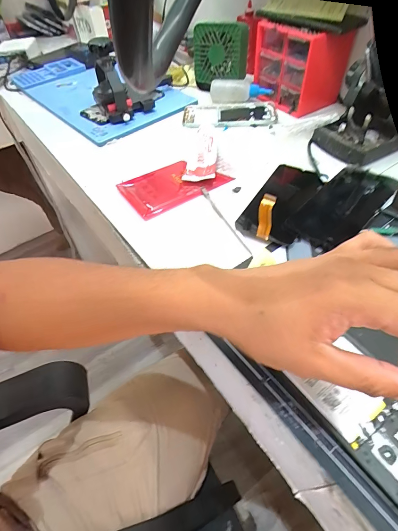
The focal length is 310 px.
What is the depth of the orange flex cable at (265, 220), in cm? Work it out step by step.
Opposite edges: (269, 194), (261, 239)
Physical span ≈ 5.1 cm
Span in pixels = √((269 − 261)² + (239 − 194)²) = 46 px
Distance from the camera = focal length × physical span ÷ span in pixels = 310 × 5.1 ÷ 46 = 34.4 cm
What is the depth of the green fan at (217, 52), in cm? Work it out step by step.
Opposite edges: (207, 22), (207, 91)
Physical span ≈ 13.3 cm
Span in pixels = 91 − 22 = 69 px
Distance from the camera = focal length × physical span ÷ span in pixels = 310 × 13.3 ÷ 69 = 59.8 cm
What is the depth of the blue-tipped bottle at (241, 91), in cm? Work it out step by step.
Opposite edges: (209, 92), (274, 92)
Physical span ≈ 12.1 cm
Span in pixels = 274 − 209 = 65 px
Distance from the camera = focal length × physical span ÷ span in pixels = 310 × 12.1 ÷ 65 = 57.7 cm
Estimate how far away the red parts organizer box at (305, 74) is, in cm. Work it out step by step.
Opposite edges: (254, 63), (348, 63)
Physical span ≈ 16.3 cm
Span in pixels = 348 − 254 = 94 px
Distance from the camera = focal length × physical span ÷ span in pixels = 310 × 16.3 ÷ 94 = 53.8 cm
